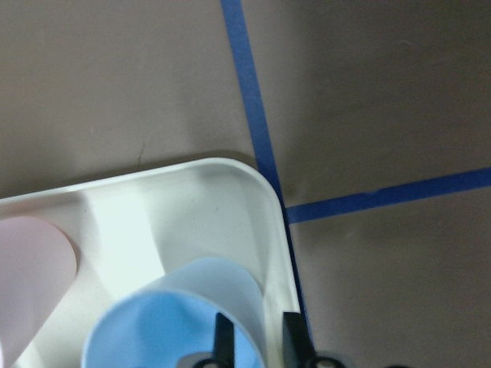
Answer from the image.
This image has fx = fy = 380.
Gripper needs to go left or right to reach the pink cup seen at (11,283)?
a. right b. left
b
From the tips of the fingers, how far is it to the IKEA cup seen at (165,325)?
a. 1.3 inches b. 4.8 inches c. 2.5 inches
c
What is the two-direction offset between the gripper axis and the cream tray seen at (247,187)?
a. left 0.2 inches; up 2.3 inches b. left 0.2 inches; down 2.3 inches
a
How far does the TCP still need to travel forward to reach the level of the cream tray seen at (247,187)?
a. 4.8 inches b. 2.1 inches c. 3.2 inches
b
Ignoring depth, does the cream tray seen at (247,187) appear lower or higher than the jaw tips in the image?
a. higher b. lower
a
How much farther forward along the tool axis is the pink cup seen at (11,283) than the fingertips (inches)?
0.6 inches
